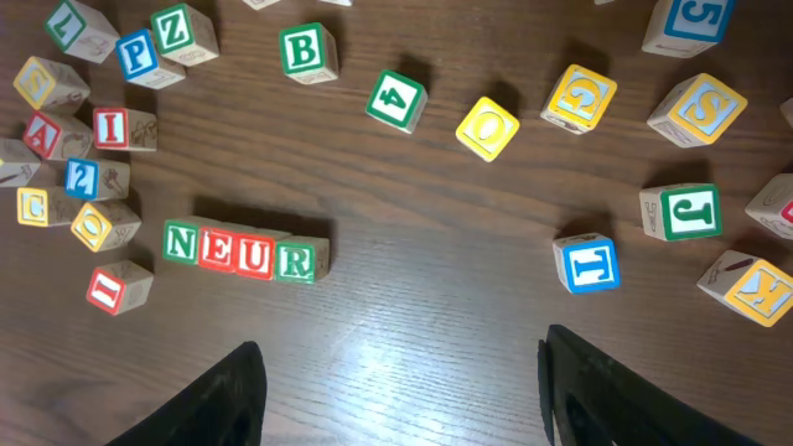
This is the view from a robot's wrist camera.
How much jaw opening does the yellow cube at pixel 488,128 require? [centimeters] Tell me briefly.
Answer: About 2.9cm, judging by the image.
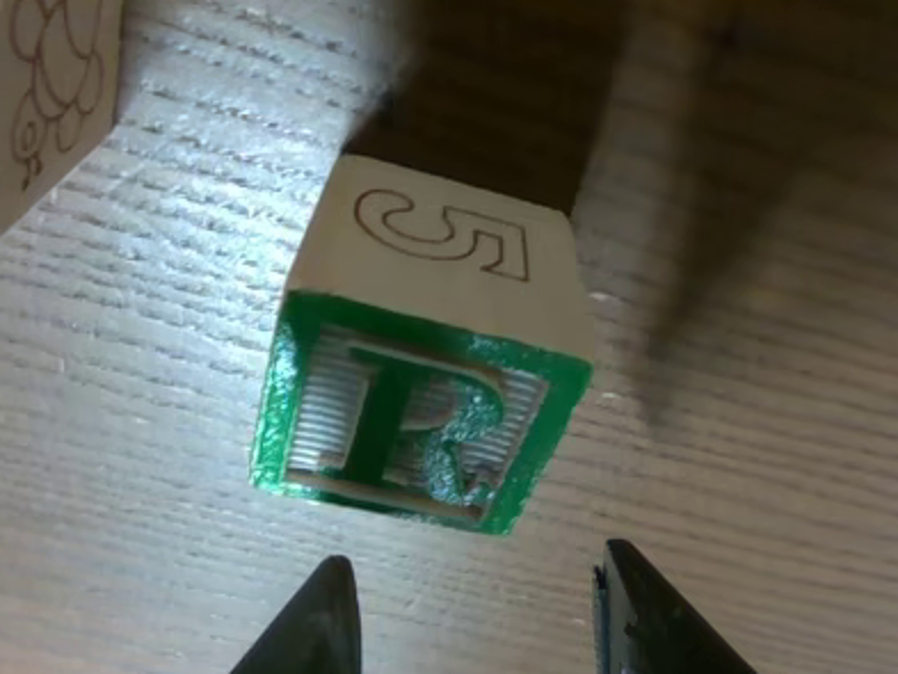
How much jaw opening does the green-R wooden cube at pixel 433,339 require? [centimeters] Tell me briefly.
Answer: About 2.9cm, judging by the image.
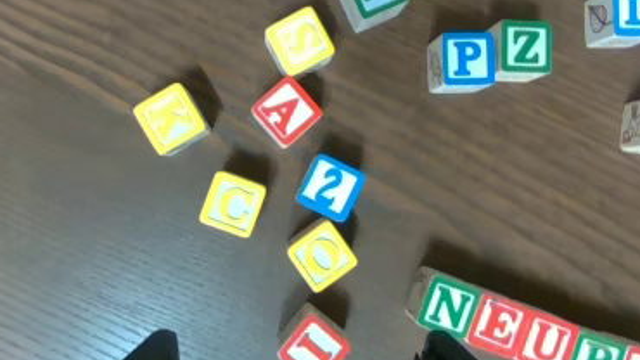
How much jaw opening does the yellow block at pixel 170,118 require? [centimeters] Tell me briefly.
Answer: About 3.0cm, judging by the image.
